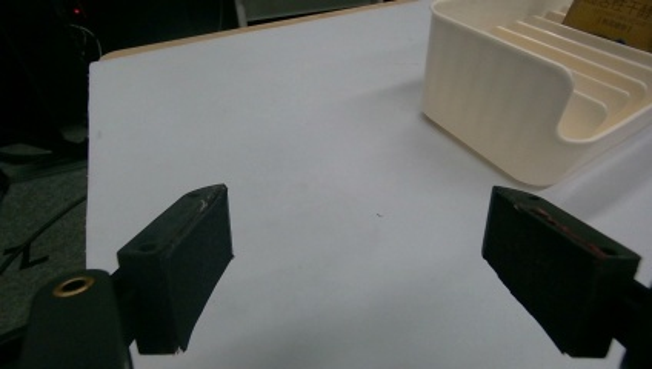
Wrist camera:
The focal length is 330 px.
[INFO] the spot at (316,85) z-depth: 35 centimeters
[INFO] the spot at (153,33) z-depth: 153 centimeters
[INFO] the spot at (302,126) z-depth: 30 centimeters
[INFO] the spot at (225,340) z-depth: 17 centimeters
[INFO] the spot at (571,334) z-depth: 7 centimeters
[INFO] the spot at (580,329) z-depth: 7 centimeters
